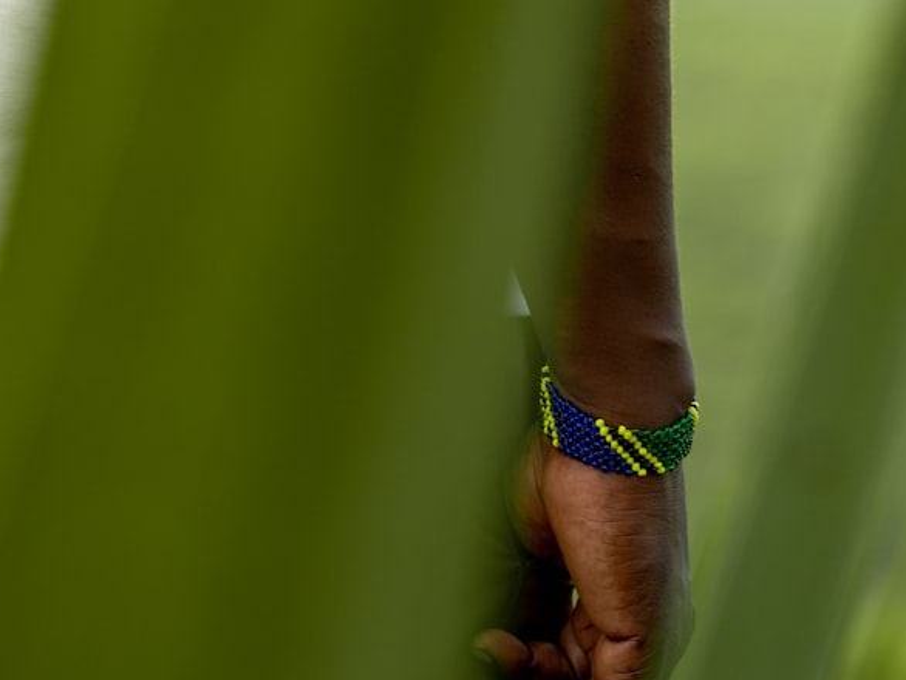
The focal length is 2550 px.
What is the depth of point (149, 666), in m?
0.57
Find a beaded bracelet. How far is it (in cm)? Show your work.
Location: (611, 438)
Endpoints: (540, 418), (688, 453)
Apparent size = sqrt((688 - 540)**2 + (453 - 418)**2) = 152 px
Real size ~ 6.0 cm
Depth = focal length * real size / apparent size = 2550 * 6.0 / 152 = 100.7 cm
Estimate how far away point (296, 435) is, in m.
0.57
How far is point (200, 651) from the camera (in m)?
0.57
